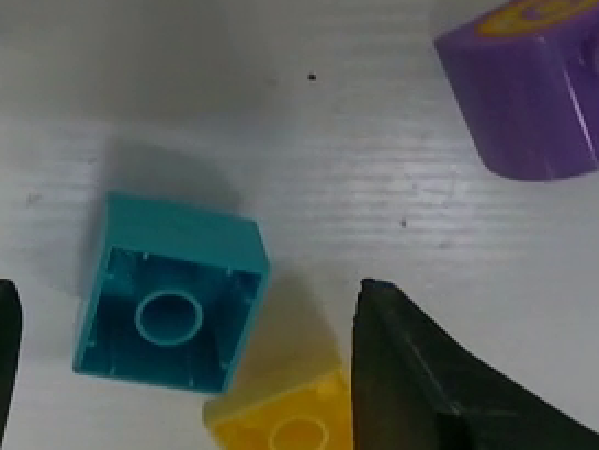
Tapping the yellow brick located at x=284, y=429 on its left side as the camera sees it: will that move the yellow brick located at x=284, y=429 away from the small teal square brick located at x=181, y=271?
Yes.
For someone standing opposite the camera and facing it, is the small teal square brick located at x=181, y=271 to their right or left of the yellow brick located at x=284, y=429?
Right.
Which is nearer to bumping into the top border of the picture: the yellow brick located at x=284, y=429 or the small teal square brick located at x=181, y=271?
The small teal square brick.
